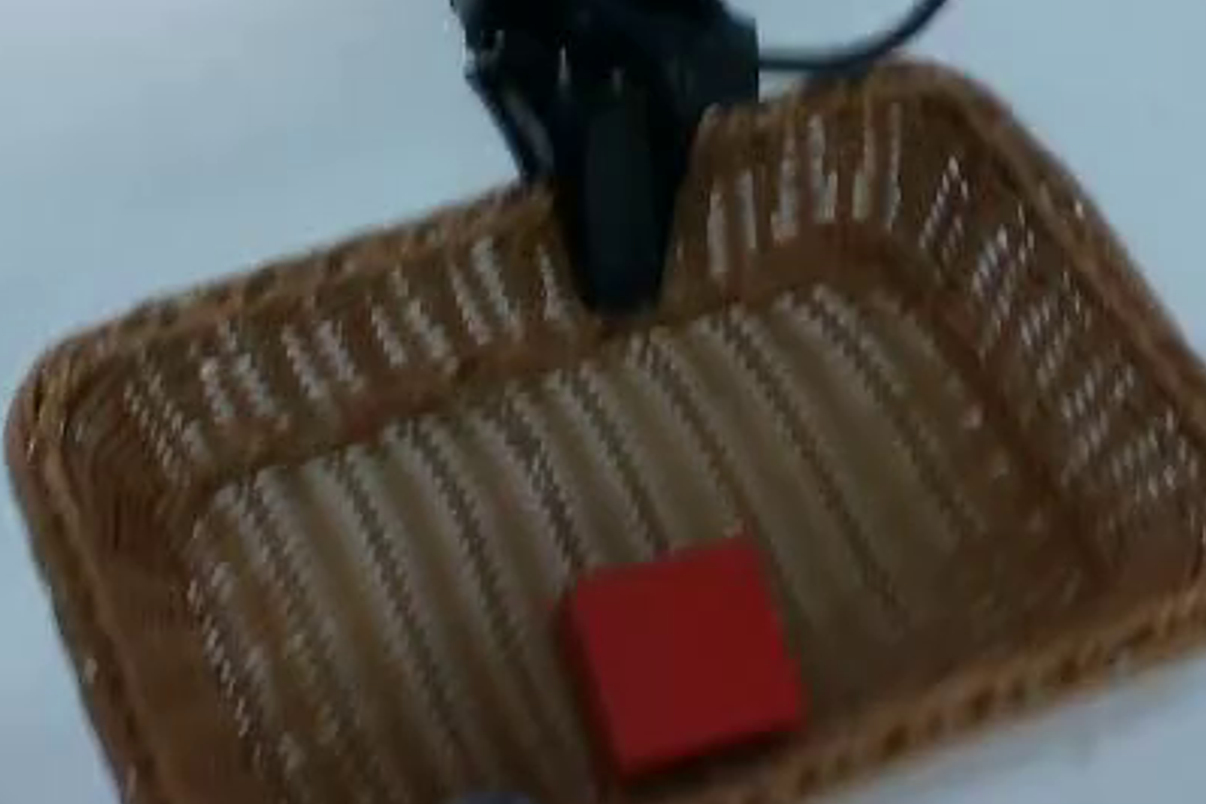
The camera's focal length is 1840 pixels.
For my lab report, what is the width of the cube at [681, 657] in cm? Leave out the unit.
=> 6.3
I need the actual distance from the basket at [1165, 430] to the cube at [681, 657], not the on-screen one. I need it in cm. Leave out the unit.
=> 16.6
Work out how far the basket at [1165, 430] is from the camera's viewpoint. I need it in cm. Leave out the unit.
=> 56.2
